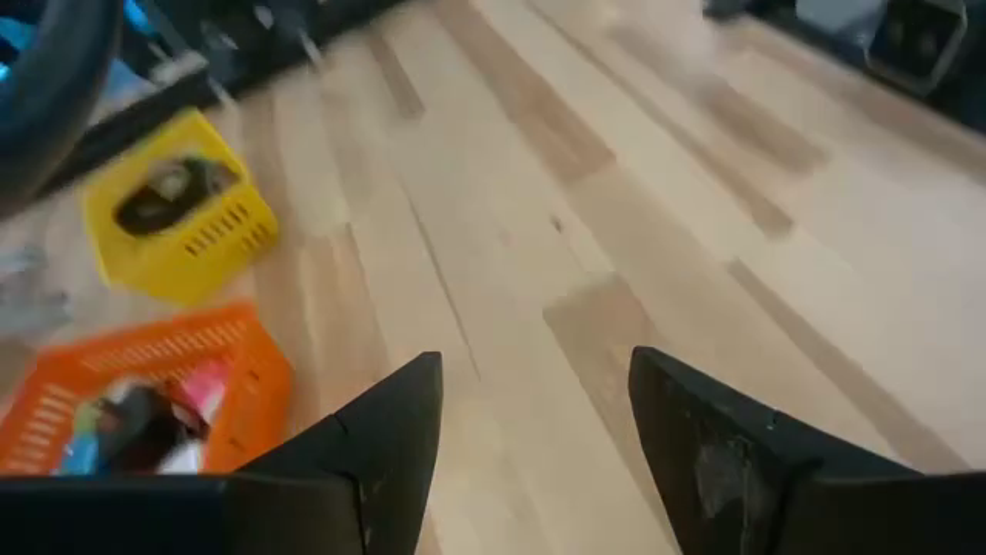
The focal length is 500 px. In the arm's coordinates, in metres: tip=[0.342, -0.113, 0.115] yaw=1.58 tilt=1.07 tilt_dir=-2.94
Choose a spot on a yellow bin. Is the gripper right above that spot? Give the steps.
Yellow bin: at (176, 208)
Spot straight below the gripper: (622, 513)
Offset right in the picture ≈ -0.295 m
Offset up in the picture ≈ 0.229 m
Picture right, in the arm's axes = (cos(yaw), sin(yaw)) = (cos(1.58), sin(1.58)) = (-0.009, 1.000)
Picture up, in the arm's axes = (-sin(yaw), cos(yaw)) = (-1.000, -0.009)
Move = offset right × picture right + offset up × picture up = -0.295 × (-0.009, 1.000) + 0.229 × (-1.000, -0.009) = (-0.226, -0.297) m
Target = tip + move = (0.342, -0.113) + (-0.226, -0.297) = (0.116, -0.410) m
Distance to move = √((-0.226)² + (-0.297)²) = 0.373 m
Lined up (within 0.02 m)? 0.373 ≥ 0.02, so no
